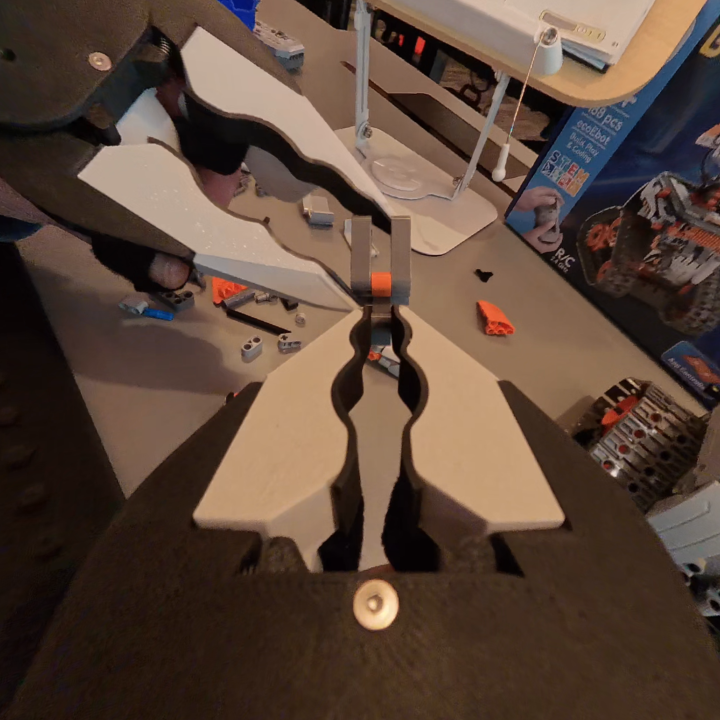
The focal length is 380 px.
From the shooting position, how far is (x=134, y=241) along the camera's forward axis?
126mm

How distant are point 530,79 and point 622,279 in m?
0.20

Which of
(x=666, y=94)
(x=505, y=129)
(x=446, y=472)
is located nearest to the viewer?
(x=446, y=472)

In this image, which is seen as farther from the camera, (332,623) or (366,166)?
(366,166)

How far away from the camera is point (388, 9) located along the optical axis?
294mm

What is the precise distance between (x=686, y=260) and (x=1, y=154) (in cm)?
42.9

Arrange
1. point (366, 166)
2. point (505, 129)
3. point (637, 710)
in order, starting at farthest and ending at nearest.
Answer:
1. point (505, 129)
2. point (366, 166)
3. point (637, 710)

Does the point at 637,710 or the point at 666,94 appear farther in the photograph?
the point at 666,94

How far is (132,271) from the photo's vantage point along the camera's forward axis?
0.16 metres

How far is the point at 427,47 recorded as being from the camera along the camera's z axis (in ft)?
6.97

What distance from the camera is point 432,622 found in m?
0.05

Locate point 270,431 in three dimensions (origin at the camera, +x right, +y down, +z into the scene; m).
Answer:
(-0.019, 0.015, 0.081)

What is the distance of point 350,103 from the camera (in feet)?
1.76

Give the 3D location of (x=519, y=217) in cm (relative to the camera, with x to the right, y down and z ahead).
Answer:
(18.5, -16.5, 41.7)

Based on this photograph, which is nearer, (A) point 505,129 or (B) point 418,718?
(B) point 418,718

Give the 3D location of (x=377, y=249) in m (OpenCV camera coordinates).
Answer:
(0.018, -0.103, 0.346)

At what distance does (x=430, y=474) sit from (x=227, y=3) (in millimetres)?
497

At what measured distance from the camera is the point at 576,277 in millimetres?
384

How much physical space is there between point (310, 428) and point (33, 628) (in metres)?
0.15

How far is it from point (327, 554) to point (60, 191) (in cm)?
18.7

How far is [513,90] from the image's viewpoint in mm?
1579

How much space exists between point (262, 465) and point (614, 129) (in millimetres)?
413

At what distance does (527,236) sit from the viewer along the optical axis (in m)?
0.41
